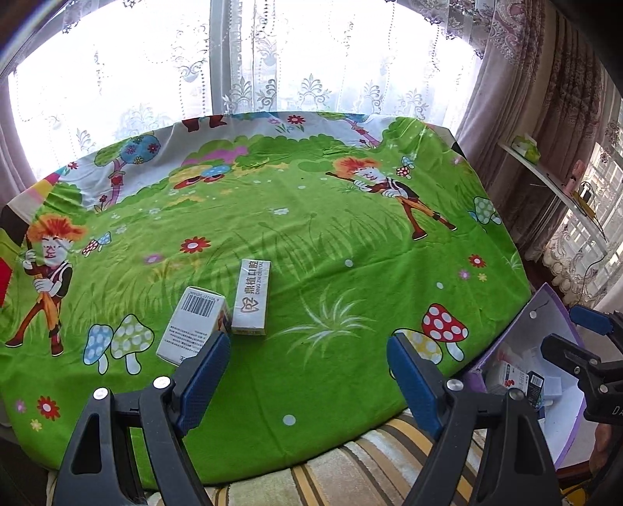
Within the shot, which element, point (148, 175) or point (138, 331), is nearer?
point (138, 331)

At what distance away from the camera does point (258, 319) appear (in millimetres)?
206

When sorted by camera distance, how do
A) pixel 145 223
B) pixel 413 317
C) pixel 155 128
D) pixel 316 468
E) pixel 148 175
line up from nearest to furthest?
pixel 316 468 < pixel 413 317 < pixel 145 223 < pixel 148 175 < pixel 155 128

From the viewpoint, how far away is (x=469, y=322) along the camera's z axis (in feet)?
0.766

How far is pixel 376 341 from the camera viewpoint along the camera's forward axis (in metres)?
0.217

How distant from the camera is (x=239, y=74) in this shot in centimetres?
44.4

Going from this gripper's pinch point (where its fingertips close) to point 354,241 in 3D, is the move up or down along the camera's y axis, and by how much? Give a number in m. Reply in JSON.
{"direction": "up", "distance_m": 0.070}

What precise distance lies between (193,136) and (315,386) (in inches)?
21.36

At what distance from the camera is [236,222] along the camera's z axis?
30.9 cm

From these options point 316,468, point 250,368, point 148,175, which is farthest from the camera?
point 148,175

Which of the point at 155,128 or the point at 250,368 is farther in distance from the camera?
the point at 155,128

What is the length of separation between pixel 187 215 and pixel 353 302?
26.0 centimetres

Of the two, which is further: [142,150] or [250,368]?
[142,150]

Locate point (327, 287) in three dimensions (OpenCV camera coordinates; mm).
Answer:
(21, 19, 253)

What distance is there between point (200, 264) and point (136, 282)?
0.086m

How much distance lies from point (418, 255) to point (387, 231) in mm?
57

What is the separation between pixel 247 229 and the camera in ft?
0.985

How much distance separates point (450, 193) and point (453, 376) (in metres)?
0.337

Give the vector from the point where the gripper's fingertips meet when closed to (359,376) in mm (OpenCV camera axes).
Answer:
(47, 60, 64)

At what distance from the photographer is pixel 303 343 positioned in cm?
21.1

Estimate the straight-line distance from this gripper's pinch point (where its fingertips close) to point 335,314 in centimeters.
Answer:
10.7

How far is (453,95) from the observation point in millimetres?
631

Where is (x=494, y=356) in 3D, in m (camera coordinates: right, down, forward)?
(0.212, 0.098, 0.197)

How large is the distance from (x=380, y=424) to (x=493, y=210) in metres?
0.410

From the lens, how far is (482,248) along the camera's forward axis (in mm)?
317

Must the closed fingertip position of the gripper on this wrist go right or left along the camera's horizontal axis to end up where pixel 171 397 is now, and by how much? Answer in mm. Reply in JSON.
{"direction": "left", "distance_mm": 47}

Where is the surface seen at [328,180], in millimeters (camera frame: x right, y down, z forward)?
(38, -156, 400)
